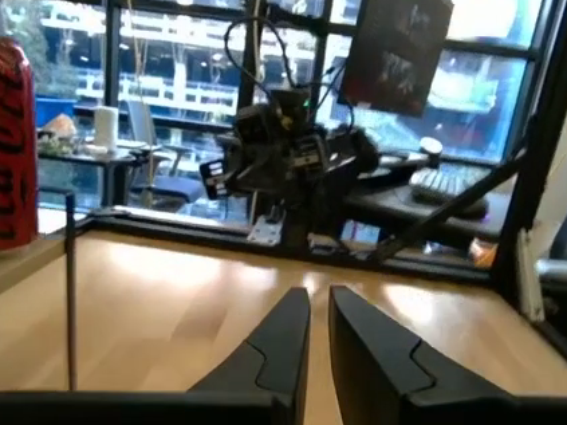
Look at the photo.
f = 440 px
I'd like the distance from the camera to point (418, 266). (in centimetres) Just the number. 76.5
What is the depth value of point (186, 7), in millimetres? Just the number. 3253
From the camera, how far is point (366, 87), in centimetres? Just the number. 104.1
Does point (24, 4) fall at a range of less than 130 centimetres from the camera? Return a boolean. false
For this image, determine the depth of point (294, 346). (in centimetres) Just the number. 7.2
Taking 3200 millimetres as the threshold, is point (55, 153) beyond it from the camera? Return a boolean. false
